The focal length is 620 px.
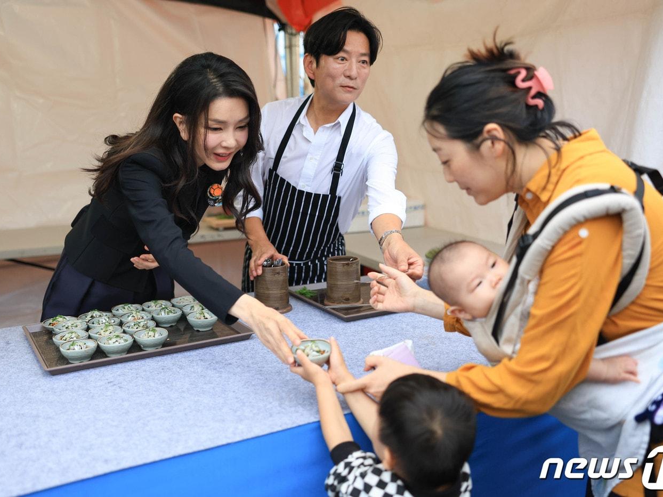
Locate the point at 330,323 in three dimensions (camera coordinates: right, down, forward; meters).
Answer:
(0.00, 0.23, 1.89)

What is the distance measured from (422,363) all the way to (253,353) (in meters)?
0.44

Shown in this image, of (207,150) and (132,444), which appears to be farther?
(207,150)

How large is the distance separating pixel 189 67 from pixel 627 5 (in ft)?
5.96

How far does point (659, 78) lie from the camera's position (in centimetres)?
236

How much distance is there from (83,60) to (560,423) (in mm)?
3195

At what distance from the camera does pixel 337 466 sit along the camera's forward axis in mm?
1184

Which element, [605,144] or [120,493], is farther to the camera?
[605,144]

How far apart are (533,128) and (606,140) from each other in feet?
5.88

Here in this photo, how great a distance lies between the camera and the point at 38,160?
3598 millimetres

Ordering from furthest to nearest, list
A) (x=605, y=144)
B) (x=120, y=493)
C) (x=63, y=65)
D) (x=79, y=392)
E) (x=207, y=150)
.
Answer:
(x=63, y=65)
(x=605, y=144)
(x=207, y=150)
(x=79, y=392)
(x=120, y=493)

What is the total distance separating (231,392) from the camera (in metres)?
1.41

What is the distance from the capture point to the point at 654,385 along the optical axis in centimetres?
116

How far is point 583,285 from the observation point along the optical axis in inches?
40.2

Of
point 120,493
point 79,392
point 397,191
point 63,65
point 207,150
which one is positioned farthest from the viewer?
point 63,65

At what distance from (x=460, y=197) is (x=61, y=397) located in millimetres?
2832

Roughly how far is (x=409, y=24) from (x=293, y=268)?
184cm

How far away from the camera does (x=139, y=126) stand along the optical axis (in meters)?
3.86

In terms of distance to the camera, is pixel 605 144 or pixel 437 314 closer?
pixel 437 314

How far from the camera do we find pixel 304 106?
248 cm

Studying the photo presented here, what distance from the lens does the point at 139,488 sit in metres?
1.12

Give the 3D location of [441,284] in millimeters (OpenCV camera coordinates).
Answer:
(226, 74, 1277)

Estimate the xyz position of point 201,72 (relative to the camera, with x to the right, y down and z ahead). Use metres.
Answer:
(-0.35, -0.48, 1.68)
